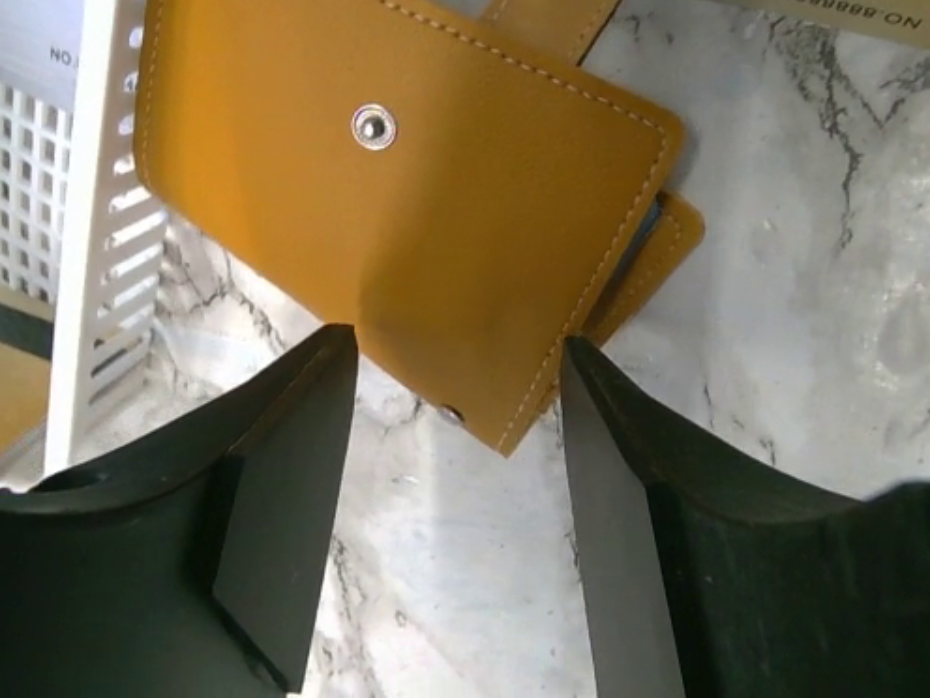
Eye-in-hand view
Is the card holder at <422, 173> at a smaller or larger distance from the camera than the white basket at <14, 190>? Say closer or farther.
closer
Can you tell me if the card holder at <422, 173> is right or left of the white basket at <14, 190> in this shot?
right
